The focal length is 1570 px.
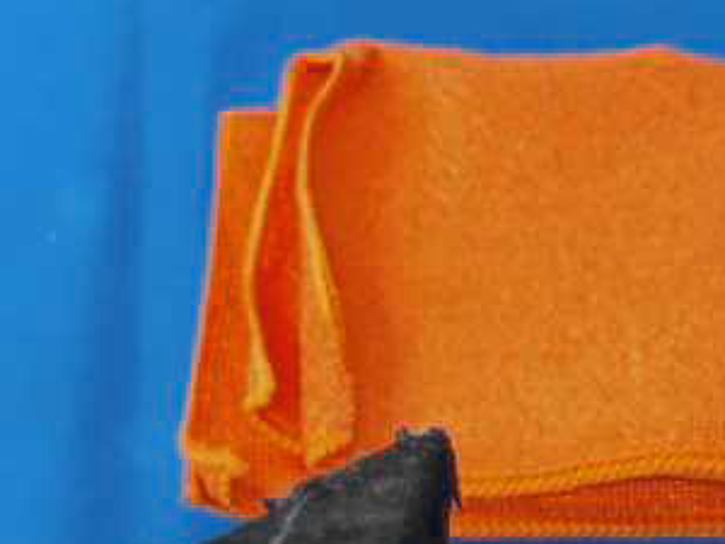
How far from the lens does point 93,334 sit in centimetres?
41.2

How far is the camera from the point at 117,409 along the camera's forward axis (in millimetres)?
394

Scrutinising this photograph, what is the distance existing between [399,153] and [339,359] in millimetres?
77

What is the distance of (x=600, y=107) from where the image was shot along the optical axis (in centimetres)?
42.5

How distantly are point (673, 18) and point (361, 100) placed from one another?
113mm

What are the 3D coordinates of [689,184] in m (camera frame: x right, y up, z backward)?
(0.085, 0.023, -0.407)

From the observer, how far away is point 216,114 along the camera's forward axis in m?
0.47

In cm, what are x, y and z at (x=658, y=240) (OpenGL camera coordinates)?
(7.5, 0.8, -39.7)

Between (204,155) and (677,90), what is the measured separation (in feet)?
0.44

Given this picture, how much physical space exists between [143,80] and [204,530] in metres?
0.17

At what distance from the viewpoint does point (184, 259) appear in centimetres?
42.7

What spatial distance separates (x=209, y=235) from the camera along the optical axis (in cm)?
43.2

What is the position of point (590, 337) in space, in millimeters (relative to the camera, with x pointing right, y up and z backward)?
(55, -16, -380)

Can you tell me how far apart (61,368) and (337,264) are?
75 mm

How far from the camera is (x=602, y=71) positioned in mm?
431

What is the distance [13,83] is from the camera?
485mm

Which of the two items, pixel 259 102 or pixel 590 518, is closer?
pixel 590 518

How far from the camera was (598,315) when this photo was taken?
38.3cm

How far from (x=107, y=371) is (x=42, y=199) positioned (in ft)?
0.23

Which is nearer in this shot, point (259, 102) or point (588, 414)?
point (588, 414)
